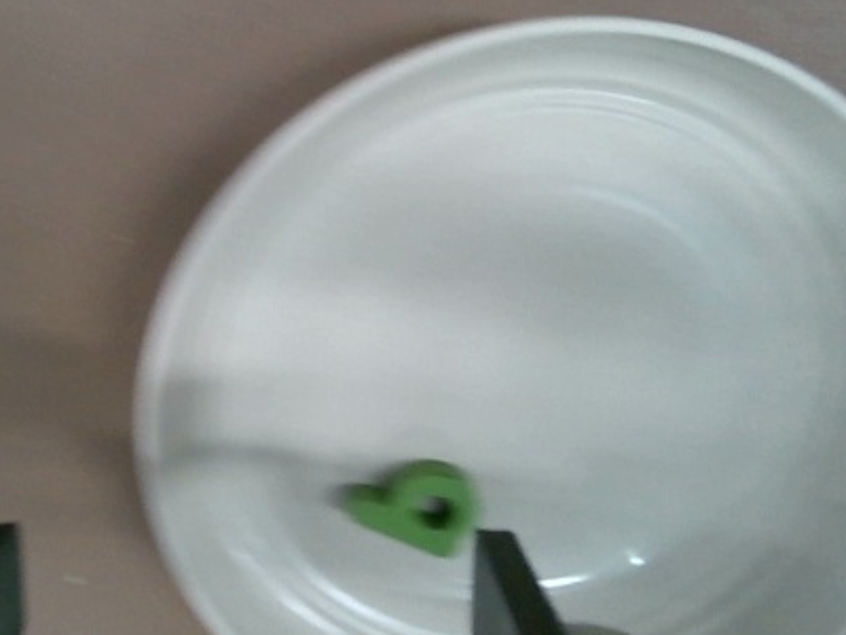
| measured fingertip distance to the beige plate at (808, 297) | 149 millimeters. |
